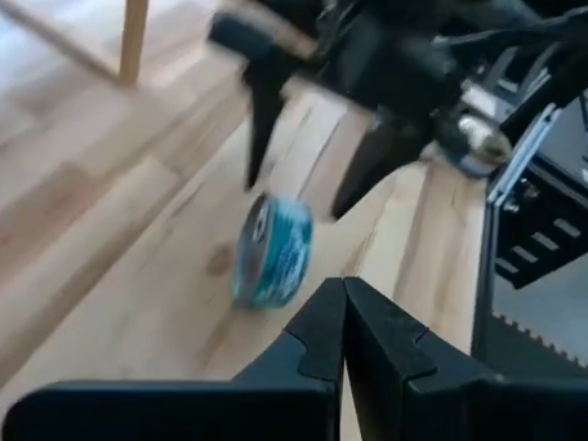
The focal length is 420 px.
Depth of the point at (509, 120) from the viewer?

Its depth is about 0.596 m.

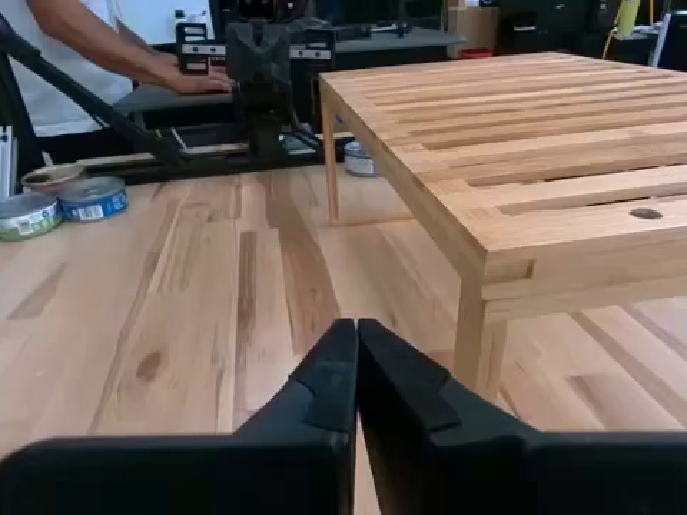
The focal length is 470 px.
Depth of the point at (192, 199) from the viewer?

Its depth is about 0.644 m.

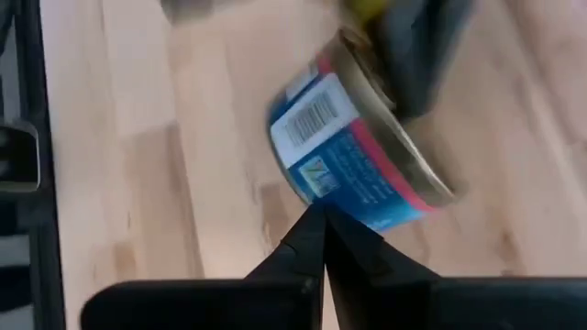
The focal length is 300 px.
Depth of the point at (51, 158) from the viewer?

Its depth is about 0.201 m.

